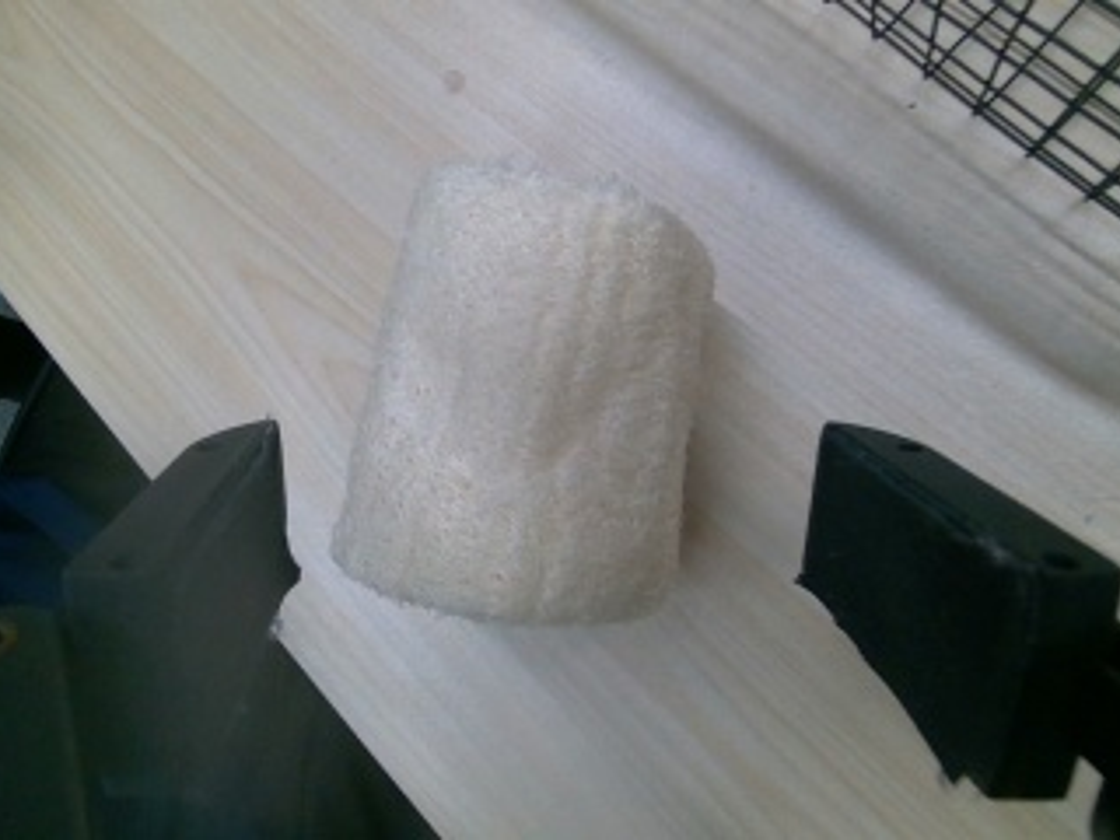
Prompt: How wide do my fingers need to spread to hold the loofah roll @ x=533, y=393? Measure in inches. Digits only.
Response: 2.3

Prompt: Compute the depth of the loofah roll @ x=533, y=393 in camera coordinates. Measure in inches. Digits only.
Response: 4.9

